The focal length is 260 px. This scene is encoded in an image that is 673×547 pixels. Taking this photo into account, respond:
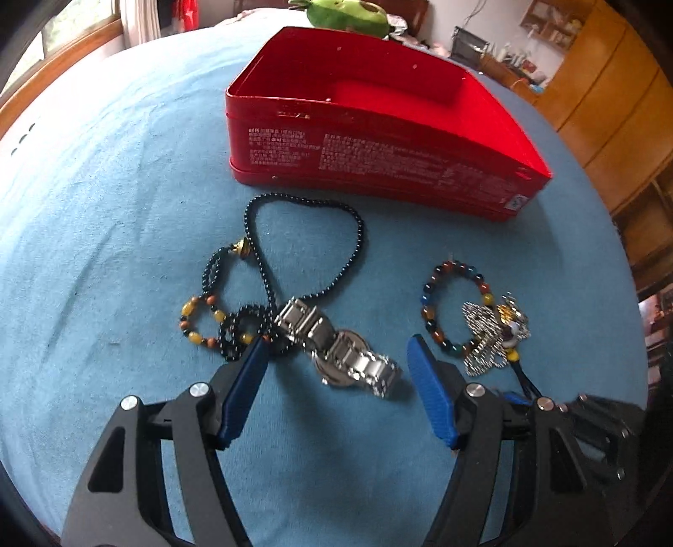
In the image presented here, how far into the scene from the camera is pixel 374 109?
239mm

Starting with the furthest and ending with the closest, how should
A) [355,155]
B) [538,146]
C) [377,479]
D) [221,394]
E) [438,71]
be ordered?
[538,146] > [438,71] > [355,155] > [377,479] > [221,394]

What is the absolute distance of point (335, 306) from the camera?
0.14m

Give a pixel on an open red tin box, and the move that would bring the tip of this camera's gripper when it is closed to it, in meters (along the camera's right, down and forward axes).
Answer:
(378,139), offset (0.024, -0.114, 0.003)

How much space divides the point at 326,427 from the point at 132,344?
4.61 inches

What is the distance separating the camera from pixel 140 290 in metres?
0.12

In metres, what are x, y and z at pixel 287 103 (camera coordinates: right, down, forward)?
(-0.026, -0.090, 0.111)

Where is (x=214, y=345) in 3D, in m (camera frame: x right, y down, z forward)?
(-0.063, 0.035, 0.119)

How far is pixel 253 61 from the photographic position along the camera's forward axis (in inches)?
5.24

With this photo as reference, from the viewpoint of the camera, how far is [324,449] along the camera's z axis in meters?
0.11

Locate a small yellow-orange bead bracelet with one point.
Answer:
(202, 319)

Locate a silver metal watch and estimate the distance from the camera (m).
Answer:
(340,349), 0.125 m

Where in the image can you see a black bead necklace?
(303, 252)

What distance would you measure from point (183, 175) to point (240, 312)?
118 mm

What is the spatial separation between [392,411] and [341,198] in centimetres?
13.9

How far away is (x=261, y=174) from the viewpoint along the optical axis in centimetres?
15.7

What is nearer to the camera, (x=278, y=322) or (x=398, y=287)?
(x=278, y=322)

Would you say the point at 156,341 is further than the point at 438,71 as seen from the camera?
No

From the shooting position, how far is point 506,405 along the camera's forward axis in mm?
68

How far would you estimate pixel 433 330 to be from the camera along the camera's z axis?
0.475ft

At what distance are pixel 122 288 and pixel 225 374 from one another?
10.1 centimetres
